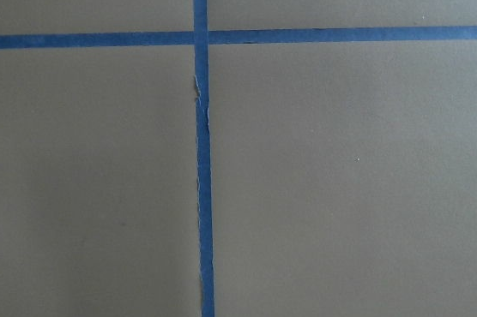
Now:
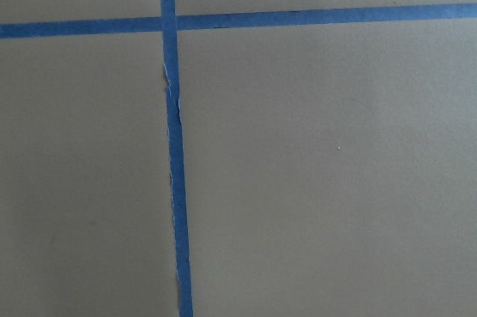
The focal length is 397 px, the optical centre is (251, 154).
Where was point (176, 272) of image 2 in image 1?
[199, 273]
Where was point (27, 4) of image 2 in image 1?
[69, 16]
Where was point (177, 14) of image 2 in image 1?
[209, 29]
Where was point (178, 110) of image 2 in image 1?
[207, 120]
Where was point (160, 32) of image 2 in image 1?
[193, 46]
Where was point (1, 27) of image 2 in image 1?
[43, 37]
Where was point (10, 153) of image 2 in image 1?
[47, 156]
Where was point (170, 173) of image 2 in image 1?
[197, 179]
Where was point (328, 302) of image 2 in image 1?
[344, 307]
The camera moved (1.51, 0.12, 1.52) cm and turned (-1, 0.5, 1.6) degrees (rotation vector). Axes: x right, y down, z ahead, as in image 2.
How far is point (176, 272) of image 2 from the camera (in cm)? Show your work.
Match in image 1: (199, 273)
Lens distortion: small
Without the rotation = (199, 273) rotated by (1, -0.5, -1.6) degrees = (199, 267)
Disparity in x = 199 - 176 = 23 px
Pixels from centre = 199 - 251 = -52 px
Depth = (focal length * move right - pixels from centre * move ahead) / disparity = (397 * 1.51 - (-52) * 1.52) / 23 = (599.47 - (-79.04)) / 23 = 678.51 / 23 = 29.5 cm
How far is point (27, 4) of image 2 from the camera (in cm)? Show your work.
Match in image 1: (69, 16)
Lens distortion: small
Without the rotation = (69, 16) rotated by (1, -0.5, -1.6) degrees = (60, 13)
Disparity in x = 60 - 27 = 33 px
Pixels from centre = 60 - 251 = -191 px
Depth = (focal length * move right - pixels from centre * move ahead) / disparity = (397 * 1.51 - (-191) * 1.52) / 33 = (599.47 - (-290.32)) / 33 = 889.79 / 33 = 27.0 cm
